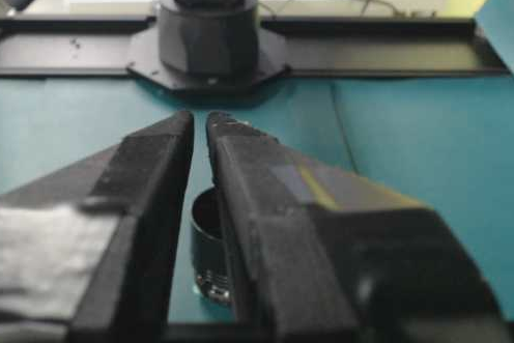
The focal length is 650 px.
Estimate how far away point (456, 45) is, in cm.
93.4
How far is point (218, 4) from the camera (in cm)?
73.2
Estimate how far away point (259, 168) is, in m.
0.085
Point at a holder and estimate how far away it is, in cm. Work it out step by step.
Pixel: (213, 255)
Edges: (199, 193), (214, 300)
Apparent span = sqrt((214 - 199)^2 + (300 - 193)^2) = 108 px
Real span: about 8.1 cm
Depth = focal length * real span / apparent span = 650 * 8.1 / 108 = 48.8 cm
